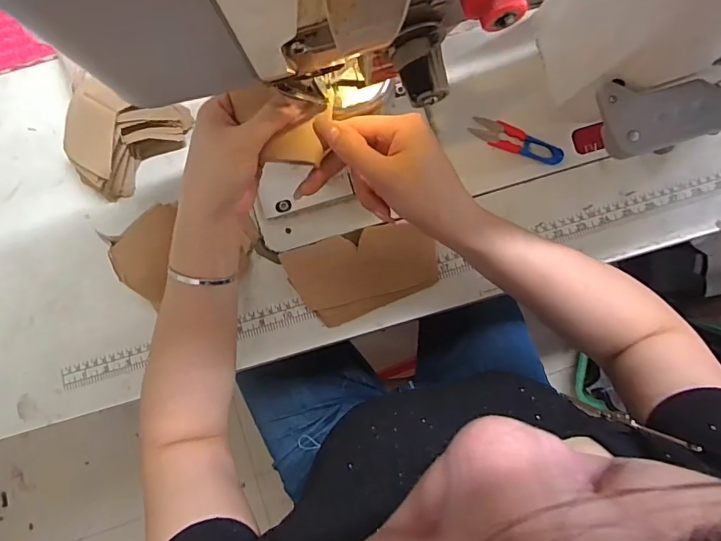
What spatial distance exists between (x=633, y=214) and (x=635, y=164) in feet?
0.183

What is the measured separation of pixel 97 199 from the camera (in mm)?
534

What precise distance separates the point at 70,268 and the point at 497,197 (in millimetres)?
482

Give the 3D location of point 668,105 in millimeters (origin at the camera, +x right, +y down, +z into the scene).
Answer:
(269, -144, 405)

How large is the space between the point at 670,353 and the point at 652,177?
0.223m

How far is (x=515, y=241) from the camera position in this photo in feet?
1.136

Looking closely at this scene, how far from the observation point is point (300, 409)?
611mm

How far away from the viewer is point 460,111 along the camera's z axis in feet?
1.656

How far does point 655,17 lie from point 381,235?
29.1cm

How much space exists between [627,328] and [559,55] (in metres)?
0.285

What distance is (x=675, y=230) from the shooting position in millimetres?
488

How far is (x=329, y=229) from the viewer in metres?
0.508

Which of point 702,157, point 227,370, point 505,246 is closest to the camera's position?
point 505,246

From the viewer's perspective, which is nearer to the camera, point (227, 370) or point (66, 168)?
point (227, 370)

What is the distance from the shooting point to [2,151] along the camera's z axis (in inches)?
21.66

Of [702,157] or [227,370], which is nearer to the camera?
[227,370]

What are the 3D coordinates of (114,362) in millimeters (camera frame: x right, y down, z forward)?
(-269, 101, 505)

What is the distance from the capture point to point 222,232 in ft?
1.164

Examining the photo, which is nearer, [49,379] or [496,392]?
[496,392]

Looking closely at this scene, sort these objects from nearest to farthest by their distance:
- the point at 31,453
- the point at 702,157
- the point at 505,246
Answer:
1. the point at 505,246
2. the point at 702,157
3. the point at 31,453

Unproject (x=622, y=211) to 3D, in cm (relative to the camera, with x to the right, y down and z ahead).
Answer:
(28.1, -6.3, 49.6)

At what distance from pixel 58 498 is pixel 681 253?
5.637ft

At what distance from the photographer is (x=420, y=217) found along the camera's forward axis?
333mm
